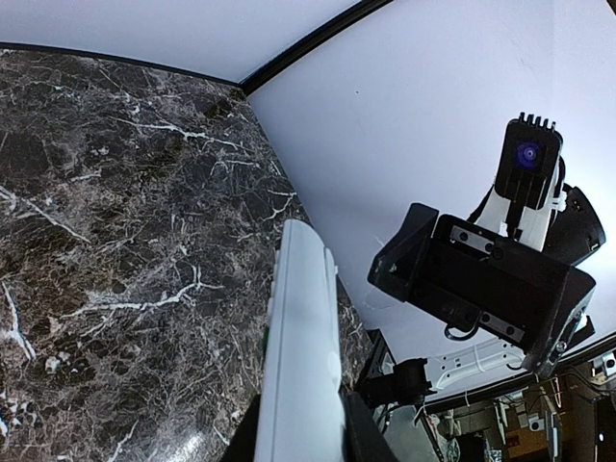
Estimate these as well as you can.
**the depth at the spot at 227,312 (inches)?**
16.8 in

**the depth at the spot at 295,140 (inches)?**
32.0 in

**the depth at the spot at 311,357 (inches)?**
3.0 in

**the depth at the spot at 91,265 (inches)?**
11.4 in

**the depth at the spot at 446,178 (inches)?**
27.1 in

**the depth at the spot at 490,124 (inches)?**
24.3 in

**From where this photo was taken, how far away is the spot at 143,387 (inches)?**
11.1 in

